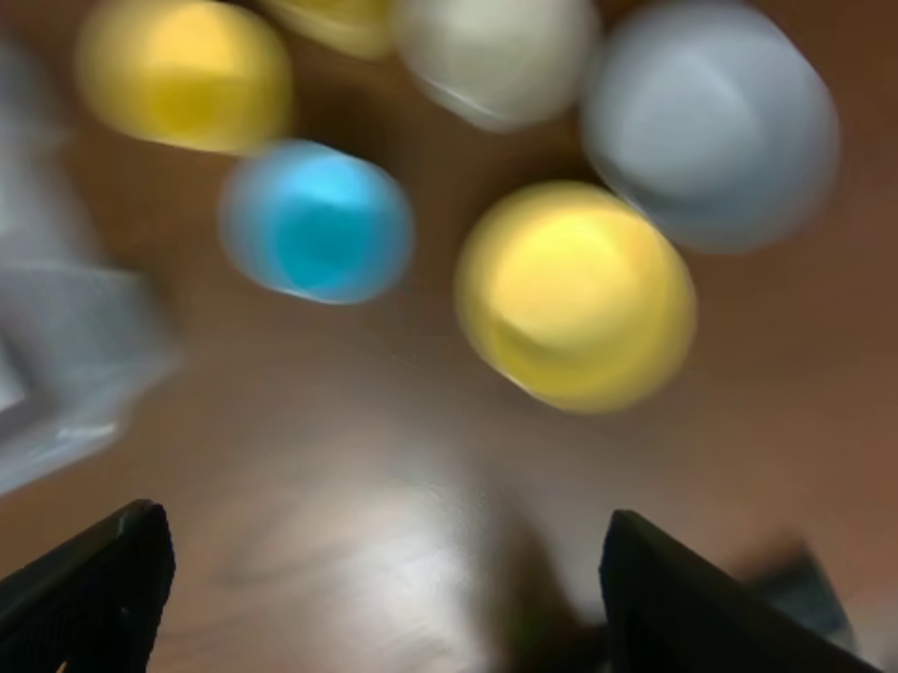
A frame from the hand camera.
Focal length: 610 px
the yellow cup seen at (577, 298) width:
158 mm.
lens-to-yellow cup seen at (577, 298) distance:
388 mm.
